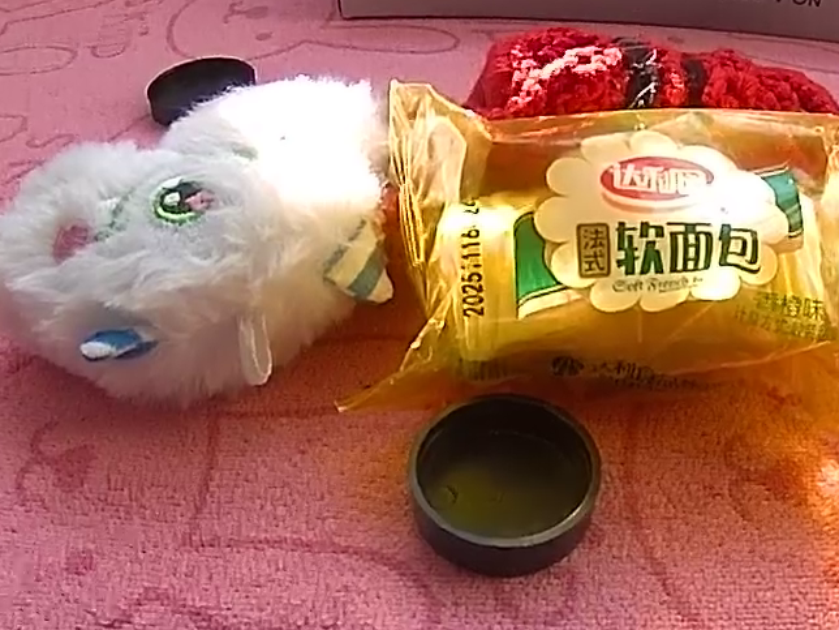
If the picture were mirrored top-to-bottom, would the small black cap at x=504, y=472 then sit nearer the top edge than the white fluffy plush at x=171, y=271? Yes
Would the left-right distance between the white fluffy plush at x=171, y=271 and the small black cap at x=504, y=472 start shrinking if the white fluffy plush at x=171, y=271 rolled toward the left of the picture? No
Camera's view: is leftward or rightward the way to push the white fluffy plush at x=171, y=271 so it ends up touching the small black cap at x=504, y=472? Rightward
